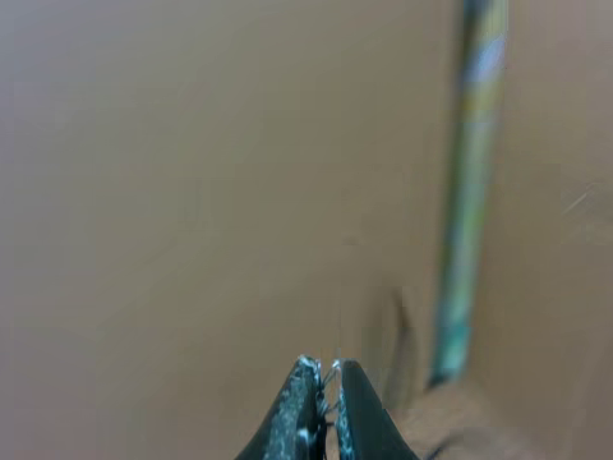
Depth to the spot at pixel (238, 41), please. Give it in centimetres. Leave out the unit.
35.7
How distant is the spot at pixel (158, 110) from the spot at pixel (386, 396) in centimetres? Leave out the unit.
56.1
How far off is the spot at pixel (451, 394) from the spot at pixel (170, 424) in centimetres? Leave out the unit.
49.5
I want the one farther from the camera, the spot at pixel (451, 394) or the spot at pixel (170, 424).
spot at pixel (451, 394)
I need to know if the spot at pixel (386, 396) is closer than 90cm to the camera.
yes
